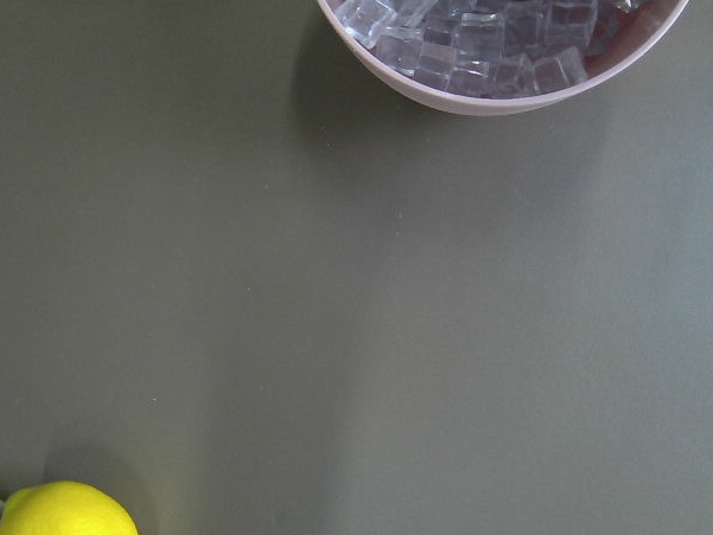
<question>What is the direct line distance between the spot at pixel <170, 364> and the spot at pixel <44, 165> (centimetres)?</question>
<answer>16.2 centimetres</answer>
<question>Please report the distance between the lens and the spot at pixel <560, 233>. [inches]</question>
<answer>13.9 inches</answer>
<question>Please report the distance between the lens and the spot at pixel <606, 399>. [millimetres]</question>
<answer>347 millimetres</answer>
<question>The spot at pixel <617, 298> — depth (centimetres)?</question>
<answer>34.9 centimetres</answer>
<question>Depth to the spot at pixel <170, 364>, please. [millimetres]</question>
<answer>364 millimetres</answer>
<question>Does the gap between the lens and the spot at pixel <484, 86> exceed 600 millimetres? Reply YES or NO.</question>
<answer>NO</answer>
